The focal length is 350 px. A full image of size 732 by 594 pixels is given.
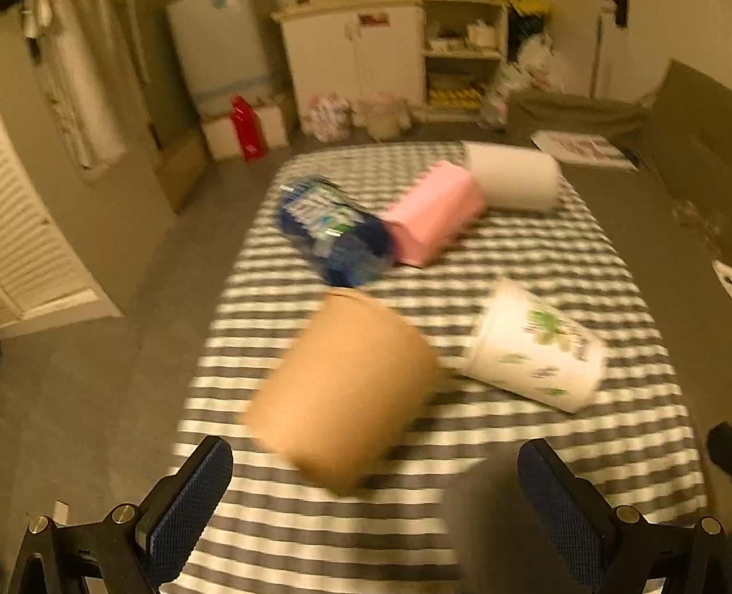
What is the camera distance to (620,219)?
0.665 metres

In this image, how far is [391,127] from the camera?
1644mm

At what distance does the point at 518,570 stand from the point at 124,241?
144.6 cm

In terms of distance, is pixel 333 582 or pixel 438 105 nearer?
pixel 333 582

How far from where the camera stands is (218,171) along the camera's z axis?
5.752 ft

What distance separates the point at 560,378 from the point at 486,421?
2.26 inches

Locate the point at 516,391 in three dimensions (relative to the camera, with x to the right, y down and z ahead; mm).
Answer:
(92, 56, 194)

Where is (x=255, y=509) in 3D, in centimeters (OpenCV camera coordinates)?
(-7.0, 12.9, 18.0)

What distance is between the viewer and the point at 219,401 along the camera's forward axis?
0.234 meters

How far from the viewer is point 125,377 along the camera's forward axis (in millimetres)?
880

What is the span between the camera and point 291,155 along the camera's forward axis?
172.2 centimetres

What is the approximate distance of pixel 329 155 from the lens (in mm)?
490

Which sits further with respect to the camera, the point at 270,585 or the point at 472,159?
the point at 472,159

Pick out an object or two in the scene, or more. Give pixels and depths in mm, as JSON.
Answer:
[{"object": "red bottle", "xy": [248, 129], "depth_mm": 1667}, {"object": "white roll", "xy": [515, 177], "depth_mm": 314}, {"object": "pink box", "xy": [435, 214], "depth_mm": 283}, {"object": "blue packet", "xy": [336, 231], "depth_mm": 249}, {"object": "striped table", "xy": [387, 566], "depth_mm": 150}, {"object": "brown paper cup", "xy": [344, 387], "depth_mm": 153}]

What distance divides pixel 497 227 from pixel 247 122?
1750 mm

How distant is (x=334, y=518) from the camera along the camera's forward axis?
17.3 centimetres

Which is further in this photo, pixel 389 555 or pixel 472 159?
pixel 472 159

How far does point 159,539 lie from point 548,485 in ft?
0.331
